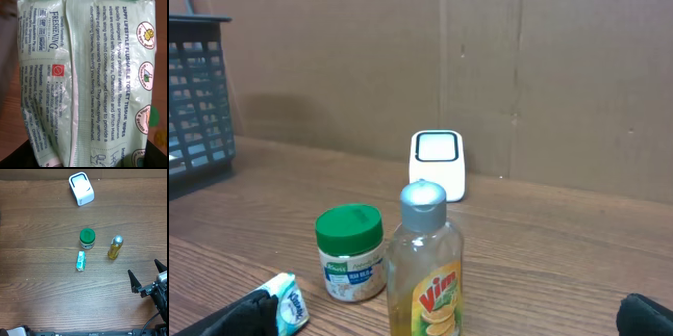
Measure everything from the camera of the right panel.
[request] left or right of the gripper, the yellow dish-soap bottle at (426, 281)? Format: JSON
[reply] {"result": "left"}
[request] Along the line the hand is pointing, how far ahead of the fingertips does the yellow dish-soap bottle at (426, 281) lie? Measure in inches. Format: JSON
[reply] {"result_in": 4.4}
